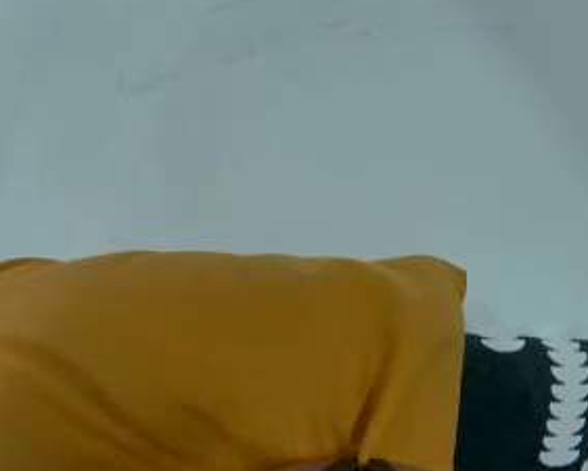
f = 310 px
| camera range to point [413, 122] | 28.4 cm |
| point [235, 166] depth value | 35.0 cm |
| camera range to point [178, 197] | 37.9 cm |
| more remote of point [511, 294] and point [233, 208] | point [233, 208] |
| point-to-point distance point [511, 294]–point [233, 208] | 31.1 cm |
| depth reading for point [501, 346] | 25.2 cm |
